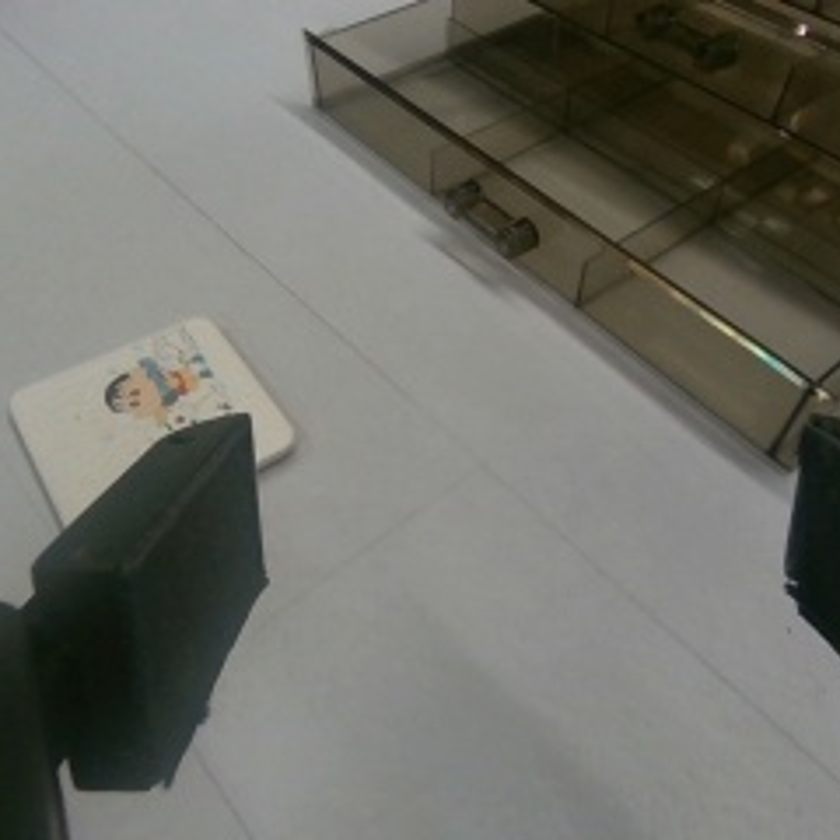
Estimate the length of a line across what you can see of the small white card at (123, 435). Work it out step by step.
Actual span ~ 5.6 cm
Opposite edges: (38, 471), (255, 380)
Apparent span = sqrt((255 - 38)**2 + (471 - 380)**2) = 235 px
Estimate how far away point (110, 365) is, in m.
0.205
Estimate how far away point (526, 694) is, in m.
0.160
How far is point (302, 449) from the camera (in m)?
0.197
